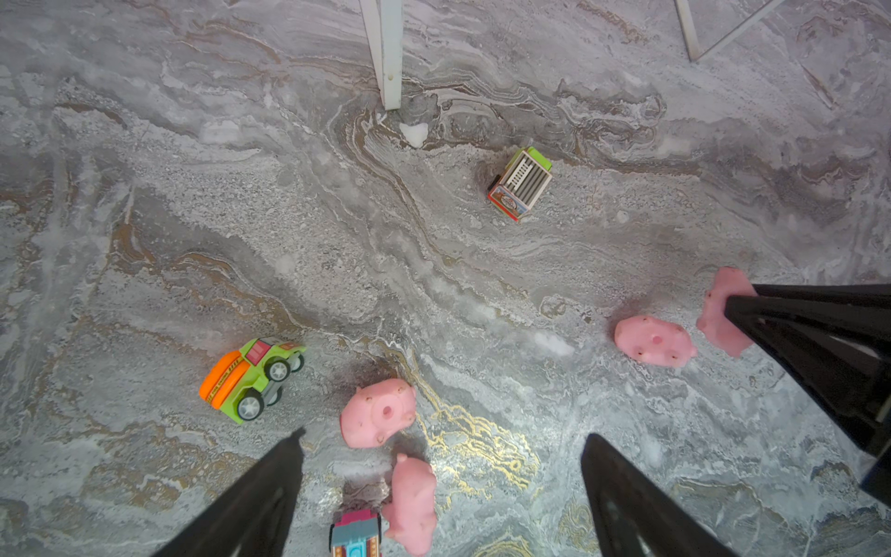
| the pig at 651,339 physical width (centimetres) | 3.0 |
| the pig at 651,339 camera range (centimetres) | 22.0 |
